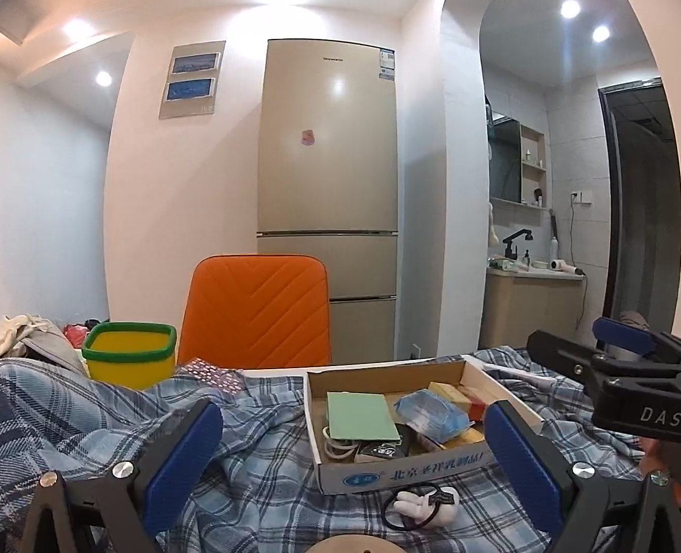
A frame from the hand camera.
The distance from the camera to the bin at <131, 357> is 31.7 centimeters.
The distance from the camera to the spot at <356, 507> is 21.0 centimeters.
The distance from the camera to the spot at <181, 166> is 144.7 centimeters.
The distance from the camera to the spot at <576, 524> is 3.6 centimeters.
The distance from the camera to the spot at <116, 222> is 140.1 centimeters.
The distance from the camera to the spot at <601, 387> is 8.4 centimeters.
